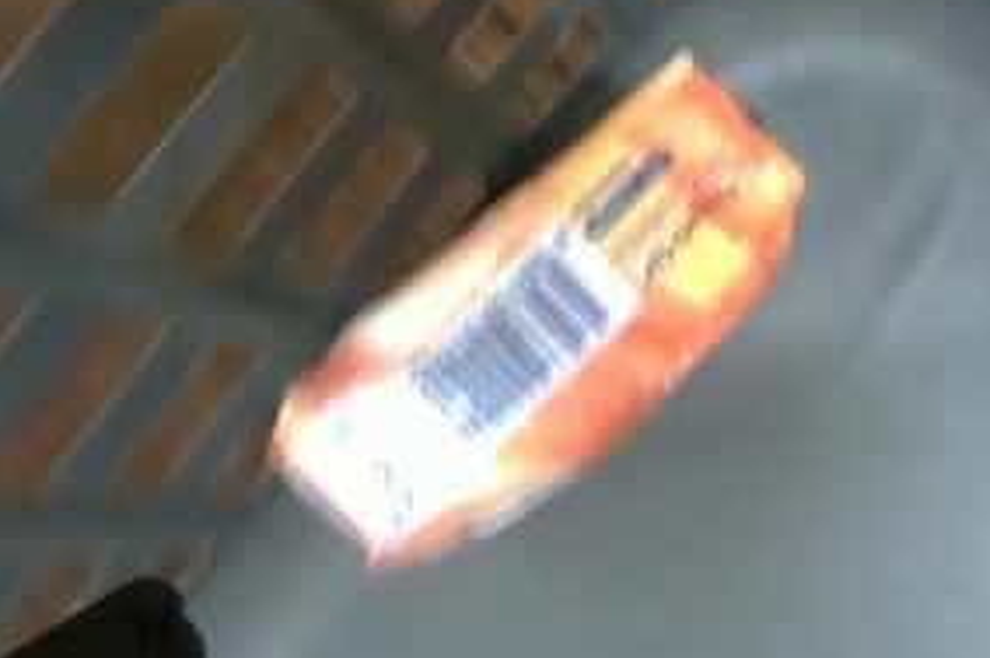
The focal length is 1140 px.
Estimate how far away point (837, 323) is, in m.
0.193
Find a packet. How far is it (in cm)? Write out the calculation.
Location: (491, 379)
Edges: (325, 513), (778, 144)
Size in the image = √((778 - 325)² + (513 - 144)²) = 584 px
Real size ≈ 7.8 cm
Depth = focal length × real size / size in the image = 1140 × 7.8 / 584 = 15.2 cm
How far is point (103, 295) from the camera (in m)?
0.125
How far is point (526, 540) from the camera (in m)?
0.195
